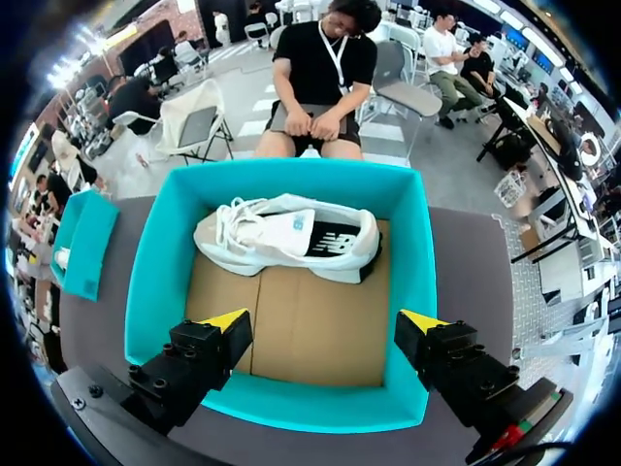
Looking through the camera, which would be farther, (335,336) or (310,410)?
(335,336)

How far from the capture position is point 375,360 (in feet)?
0.885

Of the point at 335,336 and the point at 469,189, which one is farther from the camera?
the point at 469,189

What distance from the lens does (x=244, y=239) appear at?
25.1cm

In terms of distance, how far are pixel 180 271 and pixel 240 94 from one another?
8.591 ft

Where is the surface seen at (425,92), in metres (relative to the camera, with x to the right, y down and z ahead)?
(0.793, -1.150, 1.157)

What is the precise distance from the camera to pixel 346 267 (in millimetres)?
258

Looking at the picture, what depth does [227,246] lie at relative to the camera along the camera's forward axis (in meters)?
0.260

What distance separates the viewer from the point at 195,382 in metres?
0.049

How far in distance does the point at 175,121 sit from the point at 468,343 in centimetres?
178.6

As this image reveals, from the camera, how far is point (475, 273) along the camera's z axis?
1.067ft

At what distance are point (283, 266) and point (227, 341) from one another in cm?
24.6

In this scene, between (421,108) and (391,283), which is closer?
(391,283)

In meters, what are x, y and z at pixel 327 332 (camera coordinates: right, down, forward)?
(0.004, 0.142, 0.288)

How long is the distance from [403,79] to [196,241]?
1.836 m

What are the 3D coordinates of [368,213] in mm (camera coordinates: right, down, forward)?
(49, -29, 227)

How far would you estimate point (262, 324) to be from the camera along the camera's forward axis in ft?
0.956

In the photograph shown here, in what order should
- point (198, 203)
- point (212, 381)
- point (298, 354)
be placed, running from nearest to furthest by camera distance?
point (212, 381), point (298, 354), point (198, 203)

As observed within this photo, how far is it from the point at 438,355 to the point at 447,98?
6.941 feet

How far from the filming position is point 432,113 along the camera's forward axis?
1.042 m

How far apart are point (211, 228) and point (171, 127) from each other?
1.454 m

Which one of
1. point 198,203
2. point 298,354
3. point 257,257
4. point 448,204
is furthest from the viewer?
point 448,204

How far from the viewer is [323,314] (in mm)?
299
